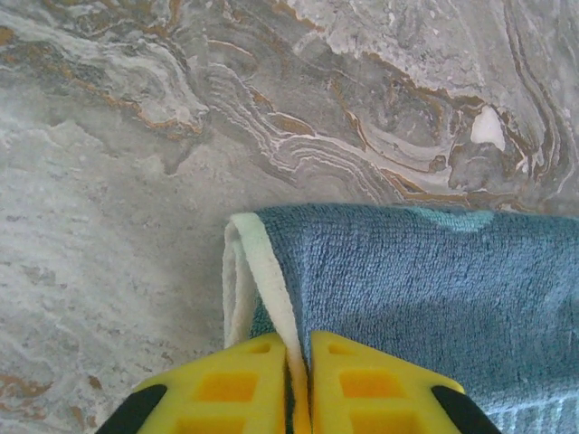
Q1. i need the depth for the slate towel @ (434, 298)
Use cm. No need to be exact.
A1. That's 12 cm.

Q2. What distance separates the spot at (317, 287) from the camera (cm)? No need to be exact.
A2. 10 cm, roughly.

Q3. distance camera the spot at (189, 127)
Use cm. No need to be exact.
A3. Approximately 11 cm.

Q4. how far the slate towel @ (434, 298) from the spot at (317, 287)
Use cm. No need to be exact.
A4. The distance is about 5 cm.

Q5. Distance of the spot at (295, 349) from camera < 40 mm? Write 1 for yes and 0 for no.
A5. 0

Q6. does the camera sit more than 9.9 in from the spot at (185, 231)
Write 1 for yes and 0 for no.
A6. 0

